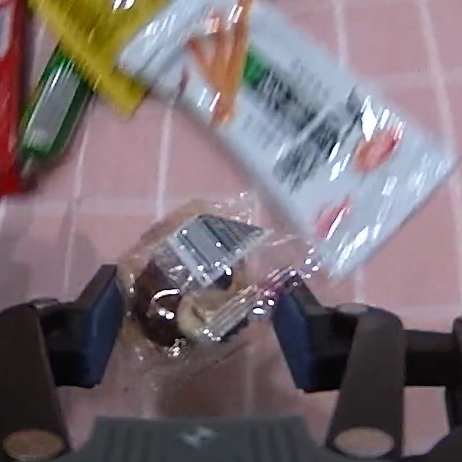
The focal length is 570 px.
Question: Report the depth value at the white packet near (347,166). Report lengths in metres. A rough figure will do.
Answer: 0.20

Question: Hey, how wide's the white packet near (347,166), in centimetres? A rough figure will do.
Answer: 6

